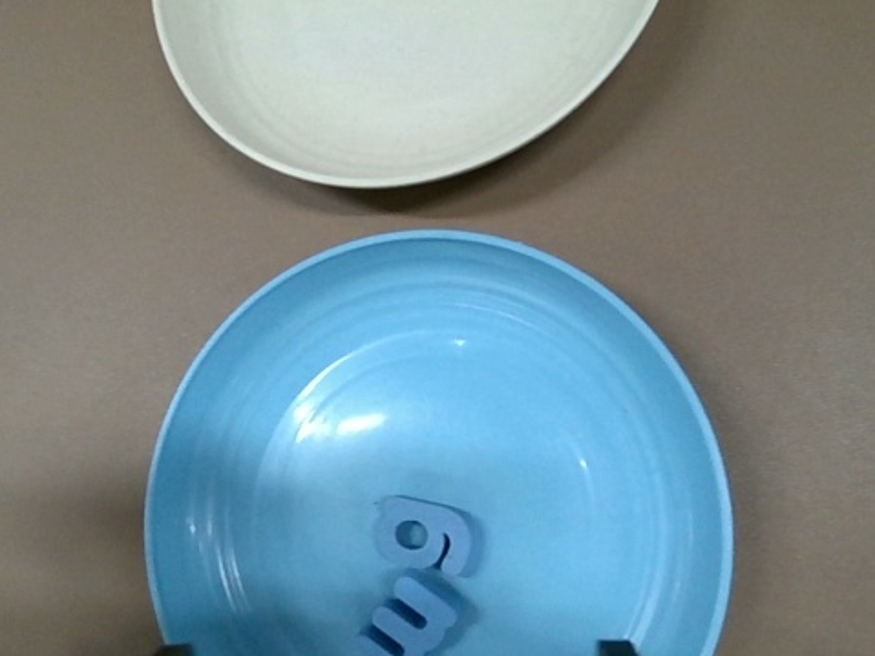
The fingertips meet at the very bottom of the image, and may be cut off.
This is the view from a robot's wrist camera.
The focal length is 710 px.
the blue plate at column 450, row 368 left-right relation to gripper:
right
fingertip plane to the blue plate at column 450, row 368:
0.100 metres
